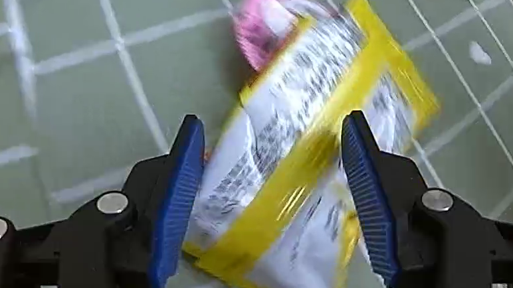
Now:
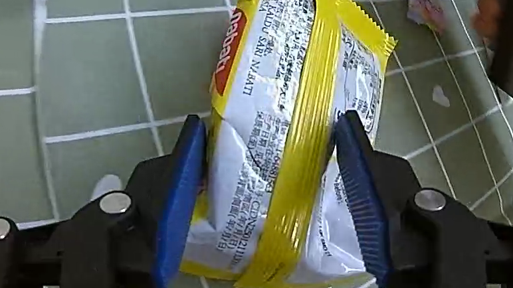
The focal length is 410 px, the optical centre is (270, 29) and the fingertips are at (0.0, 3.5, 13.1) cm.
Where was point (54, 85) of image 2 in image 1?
[54, 136]
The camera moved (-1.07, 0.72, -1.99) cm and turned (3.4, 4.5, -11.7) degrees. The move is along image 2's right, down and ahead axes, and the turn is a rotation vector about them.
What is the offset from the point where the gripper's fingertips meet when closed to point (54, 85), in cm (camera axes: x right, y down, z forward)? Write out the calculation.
Same point in image 1: (54, 136)
Lens distortion: too large to triangulate
Depth ≈ 13.6 cm
Right of the camera ≈ -8.0 cm
Down from the camera ≈ 2.1 cm
From the fingertips = (right, down, depth) − fingertips = (-8.0, 2.1, 13.6) − (0.0, 3.5, 13.1) = (-8.0, -1.4, 0.5) cm
Would the fingertips close on that exact spot? no
